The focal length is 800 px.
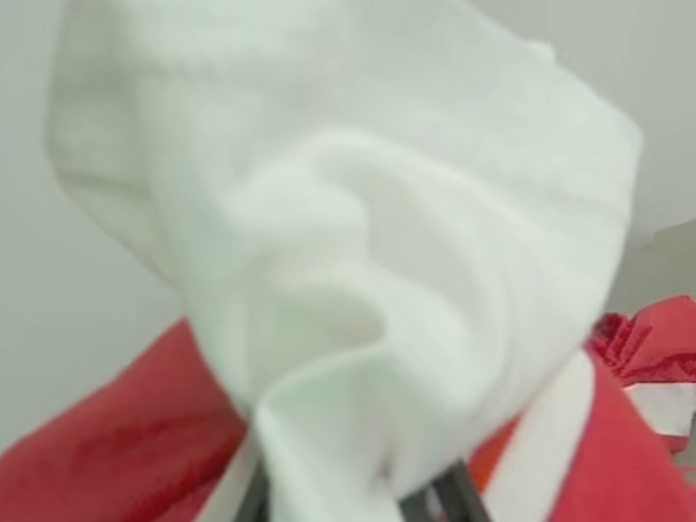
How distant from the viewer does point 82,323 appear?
738 mm

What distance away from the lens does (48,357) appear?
72.5 centimetres

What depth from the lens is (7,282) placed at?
2.212 ft

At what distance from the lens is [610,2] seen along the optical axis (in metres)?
1.14

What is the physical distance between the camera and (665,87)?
4.350ft

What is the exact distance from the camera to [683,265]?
37.23 inches
